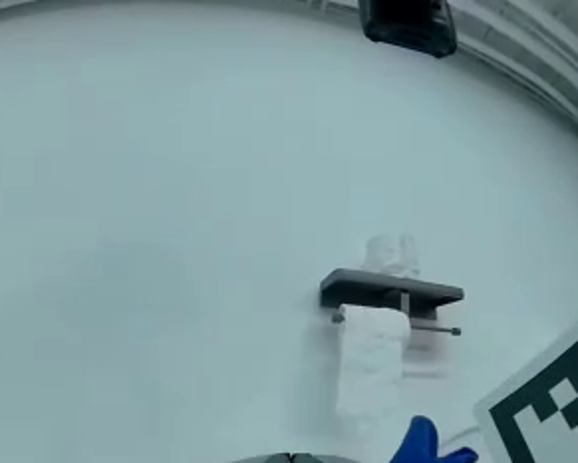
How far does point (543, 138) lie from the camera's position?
1528mm

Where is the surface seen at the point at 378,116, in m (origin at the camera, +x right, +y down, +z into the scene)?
(0.315, -0.422, 1.072)

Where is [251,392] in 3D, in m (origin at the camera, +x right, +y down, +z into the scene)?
(-0.069, 0.286, 0.479)

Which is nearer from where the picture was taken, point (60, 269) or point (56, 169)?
point (60, 269)

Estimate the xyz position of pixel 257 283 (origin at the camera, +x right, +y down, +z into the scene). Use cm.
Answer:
(-6.5, 10.4, 60.5)

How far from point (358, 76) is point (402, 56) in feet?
1.626

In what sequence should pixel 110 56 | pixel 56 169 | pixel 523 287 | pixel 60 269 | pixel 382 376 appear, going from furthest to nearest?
pixel 110 56
pixel 523 287
pixel 56 169
pixel 60 269
pixel 382 376

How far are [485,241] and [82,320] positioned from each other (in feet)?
3.542

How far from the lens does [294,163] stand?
2.708ft

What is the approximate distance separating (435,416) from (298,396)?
31.6 cm

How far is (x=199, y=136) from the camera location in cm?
81.1

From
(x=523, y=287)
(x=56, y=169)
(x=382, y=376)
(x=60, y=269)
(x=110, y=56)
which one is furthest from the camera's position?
(x=110, y=56)

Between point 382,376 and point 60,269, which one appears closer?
point 382,376

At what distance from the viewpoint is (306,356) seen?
54.0cm

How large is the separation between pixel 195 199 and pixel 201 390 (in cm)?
42.3

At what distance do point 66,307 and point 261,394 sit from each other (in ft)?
1.359

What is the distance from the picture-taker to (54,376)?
0.410 meters

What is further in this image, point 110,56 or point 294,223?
point 110,56

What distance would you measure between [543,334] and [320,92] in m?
1.079

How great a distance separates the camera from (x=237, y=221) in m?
0.679

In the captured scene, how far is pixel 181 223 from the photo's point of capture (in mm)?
645

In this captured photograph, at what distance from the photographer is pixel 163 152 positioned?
75.4 cm

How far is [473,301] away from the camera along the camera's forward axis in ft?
2.337
